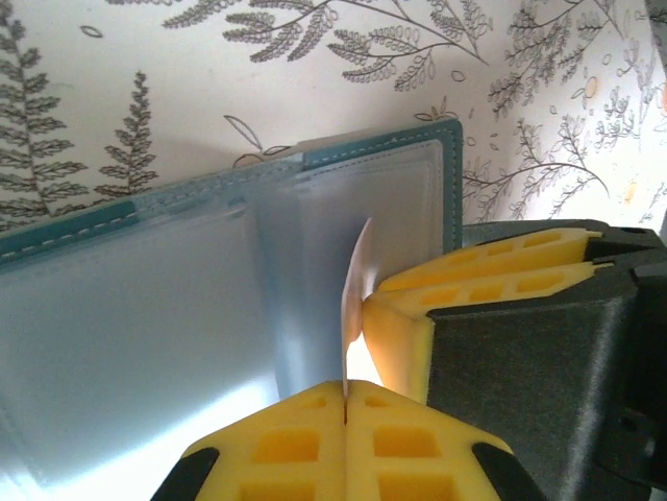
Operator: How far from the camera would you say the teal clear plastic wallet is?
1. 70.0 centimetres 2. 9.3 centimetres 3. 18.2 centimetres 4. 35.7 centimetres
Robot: 2
